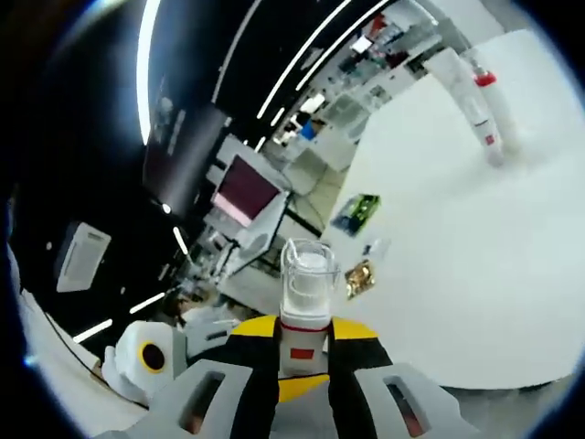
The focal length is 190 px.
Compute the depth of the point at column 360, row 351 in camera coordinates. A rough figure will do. I'd say 0.07 m.
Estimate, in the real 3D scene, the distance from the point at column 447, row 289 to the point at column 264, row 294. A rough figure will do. Looks like 1.72 m.
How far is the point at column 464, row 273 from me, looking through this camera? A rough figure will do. The point at column 464, row 273 sits about 0.18 m away.
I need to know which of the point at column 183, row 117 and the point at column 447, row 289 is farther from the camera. Farther: the point at column 183, row 117
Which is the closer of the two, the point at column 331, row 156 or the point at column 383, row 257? The point at column 383, row 257 is nearer the lens.
